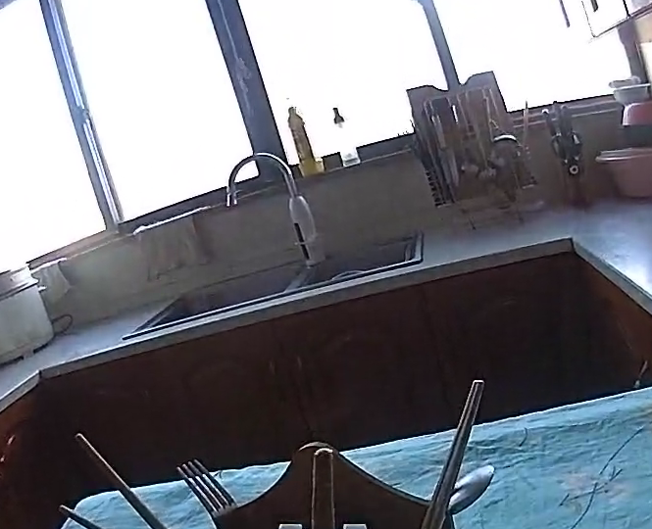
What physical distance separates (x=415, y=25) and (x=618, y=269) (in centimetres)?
130.4

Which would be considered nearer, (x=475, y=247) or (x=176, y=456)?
(x=475, y=247)

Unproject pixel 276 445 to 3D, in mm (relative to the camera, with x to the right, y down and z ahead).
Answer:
(-125, 457, 1485)

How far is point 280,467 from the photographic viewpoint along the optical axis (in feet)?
2.30

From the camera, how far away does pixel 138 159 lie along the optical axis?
7.179 feet

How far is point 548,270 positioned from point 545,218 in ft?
0.91

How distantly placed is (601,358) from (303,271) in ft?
2.89

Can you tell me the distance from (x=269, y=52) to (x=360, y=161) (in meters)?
0.53

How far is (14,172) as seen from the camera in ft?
7.39

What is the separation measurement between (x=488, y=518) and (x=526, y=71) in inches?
68.59

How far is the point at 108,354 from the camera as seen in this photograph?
1505 mm

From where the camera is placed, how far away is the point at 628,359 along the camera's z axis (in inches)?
38.21

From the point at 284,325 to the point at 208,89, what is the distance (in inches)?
42.86

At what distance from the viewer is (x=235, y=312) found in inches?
56.91

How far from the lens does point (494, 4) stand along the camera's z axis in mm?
1882

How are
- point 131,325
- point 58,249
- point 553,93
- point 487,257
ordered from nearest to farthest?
point 487,257 < point 131,325 < point 553,93 < point 58,249

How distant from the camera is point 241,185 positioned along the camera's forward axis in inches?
77.95

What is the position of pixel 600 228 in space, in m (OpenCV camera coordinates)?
(0.614, -0.101, 1.267)

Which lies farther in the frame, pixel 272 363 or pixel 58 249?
pixel 58 249

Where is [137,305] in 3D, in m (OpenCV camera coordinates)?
(-0.659, 0.129, 2.053)

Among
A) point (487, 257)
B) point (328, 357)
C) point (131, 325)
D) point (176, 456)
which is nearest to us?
point (487, 257)

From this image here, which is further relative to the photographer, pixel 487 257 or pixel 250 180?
pixel 250 180

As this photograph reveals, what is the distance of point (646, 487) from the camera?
45.7cm
